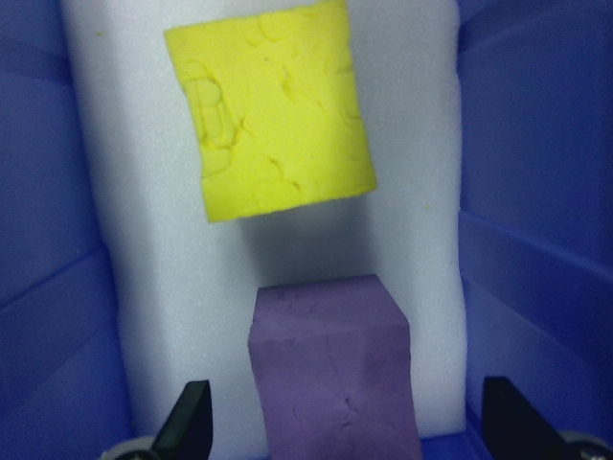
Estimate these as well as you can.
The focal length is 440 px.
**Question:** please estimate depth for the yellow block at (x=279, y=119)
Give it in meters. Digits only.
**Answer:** 0.143

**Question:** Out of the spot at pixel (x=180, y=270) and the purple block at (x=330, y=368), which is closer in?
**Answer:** purple block at (x=330, y=368)

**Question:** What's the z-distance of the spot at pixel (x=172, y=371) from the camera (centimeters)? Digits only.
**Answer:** 21.8

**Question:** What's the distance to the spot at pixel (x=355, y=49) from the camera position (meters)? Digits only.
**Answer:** 0.195

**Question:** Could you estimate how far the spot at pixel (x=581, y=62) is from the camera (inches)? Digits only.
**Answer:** 4.9

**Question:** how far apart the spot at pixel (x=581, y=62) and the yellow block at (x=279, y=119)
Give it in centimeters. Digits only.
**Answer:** 8.9

